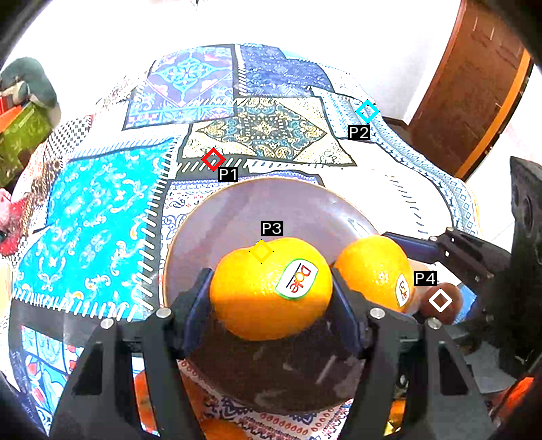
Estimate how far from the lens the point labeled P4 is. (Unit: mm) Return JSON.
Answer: {"value_mm": 132}
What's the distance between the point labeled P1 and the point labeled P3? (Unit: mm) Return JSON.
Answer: {"value_mm": 175}
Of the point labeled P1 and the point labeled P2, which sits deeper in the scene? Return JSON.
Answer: {"value": "point labeled P2"}
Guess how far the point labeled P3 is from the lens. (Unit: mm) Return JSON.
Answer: {"value_mm": 88}
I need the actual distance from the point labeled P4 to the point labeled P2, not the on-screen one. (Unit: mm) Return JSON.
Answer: {"value_mm": 420}
